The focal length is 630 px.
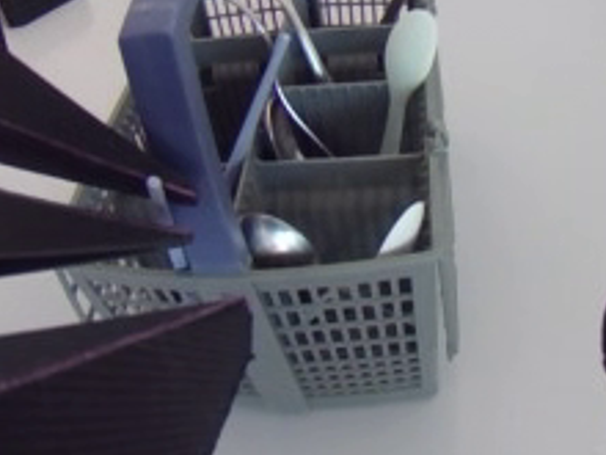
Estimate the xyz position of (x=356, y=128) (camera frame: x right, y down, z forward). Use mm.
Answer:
(25, -47, 295)

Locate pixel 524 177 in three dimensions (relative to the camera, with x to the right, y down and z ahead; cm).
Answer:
(13.7, -3.0, 37.1)

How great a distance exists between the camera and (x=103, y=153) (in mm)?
160

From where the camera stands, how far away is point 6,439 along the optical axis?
0.166 feet

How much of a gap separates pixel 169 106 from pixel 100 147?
0.072 feet

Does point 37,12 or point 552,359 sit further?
point 37,12

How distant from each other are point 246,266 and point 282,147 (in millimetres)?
72

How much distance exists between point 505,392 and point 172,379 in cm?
24.0

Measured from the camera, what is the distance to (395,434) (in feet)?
0.93

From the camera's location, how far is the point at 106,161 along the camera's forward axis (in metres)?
0.16

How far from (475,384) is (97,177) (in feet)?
0.68

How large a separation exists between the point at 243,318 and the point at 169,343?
26 mm

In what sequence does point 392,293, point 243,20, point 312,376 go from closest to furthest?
point 392,293, point 312,376, point 243,20

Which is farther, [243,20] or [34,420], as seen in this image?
[243,20]

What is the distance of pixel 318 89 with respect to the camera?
0.936ft

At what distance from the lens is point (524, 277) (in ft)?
1.07

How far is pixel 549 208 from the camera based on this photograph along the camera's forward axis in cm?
35.2

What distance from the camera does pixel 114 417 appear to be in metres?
0.07

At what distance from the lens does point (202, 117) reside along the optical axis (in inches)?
6.85

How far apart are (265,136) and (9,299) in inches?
9.22

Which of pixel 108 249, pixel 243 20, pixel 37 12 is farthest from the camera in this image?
pixel 37 12

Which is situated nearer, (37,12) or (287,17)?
(287,17)

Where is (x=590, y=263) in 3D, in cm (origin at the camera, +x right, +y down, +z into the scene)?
(15.8, 2.3, 32.1)
